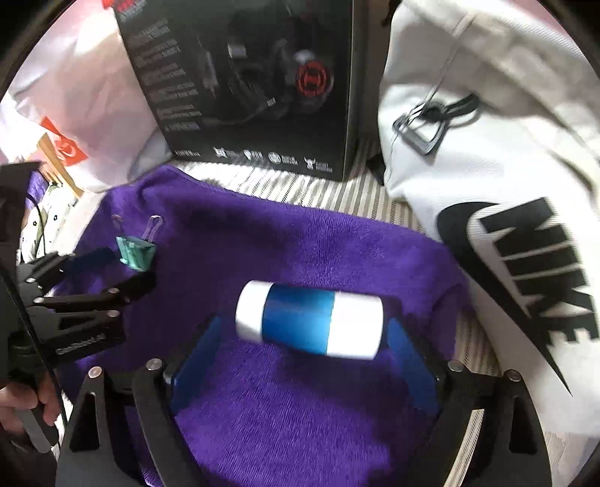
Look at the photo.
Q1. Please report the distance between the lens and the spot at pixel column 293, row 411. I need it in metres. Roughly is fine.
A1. 0.12 metres

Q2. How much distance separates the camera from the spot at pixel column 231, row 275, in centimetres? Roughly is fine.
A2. 16 centimetres

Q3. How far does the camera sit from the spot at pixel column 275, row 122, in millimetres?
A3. 164 millimetres

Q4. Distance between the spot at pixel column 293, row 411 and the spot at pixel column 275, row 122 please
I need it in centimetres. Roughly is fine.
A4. 21 centimetres

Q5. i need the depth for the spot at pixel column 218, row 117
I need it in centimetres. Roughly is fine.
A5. 17 centimetres

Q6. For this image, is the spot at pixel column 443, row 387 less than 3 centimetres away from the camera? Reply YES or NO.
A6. NO

